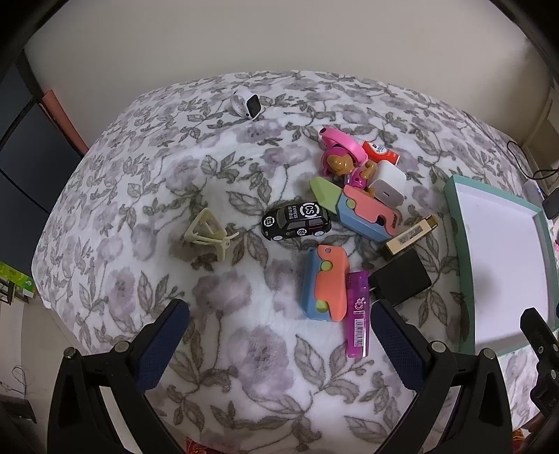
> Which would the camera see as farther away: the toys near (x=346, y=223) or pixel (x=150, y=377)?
The more distant is the toys near (x=346, y=223).
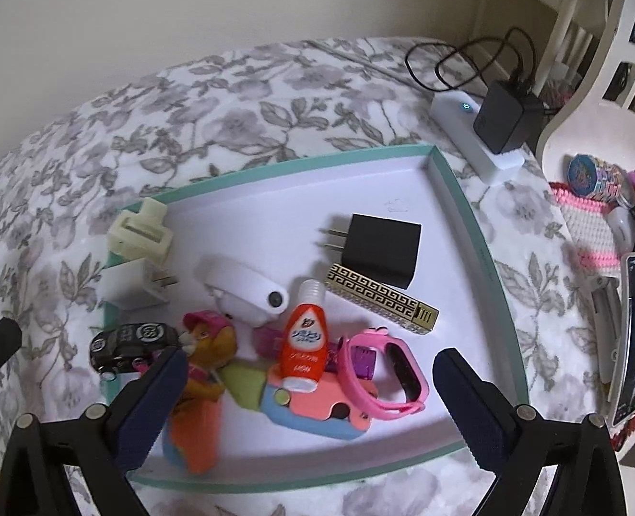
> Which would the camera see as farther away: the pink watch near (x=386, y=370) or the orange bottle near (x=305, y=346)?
The more distant is the pink watch.
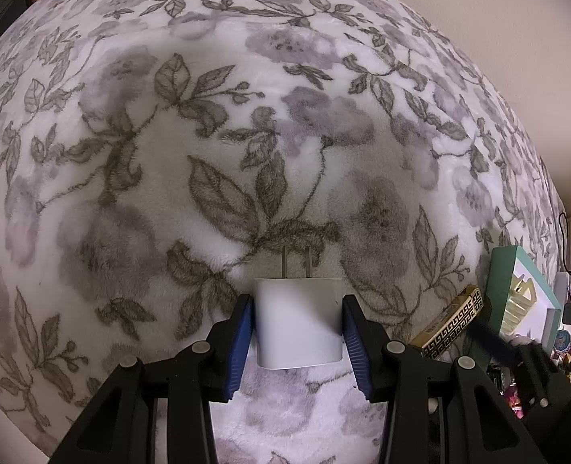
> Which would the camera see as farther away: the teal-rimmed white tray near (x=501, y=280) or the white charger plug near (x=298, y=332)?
The more distant is the teal-rimmed white tray.
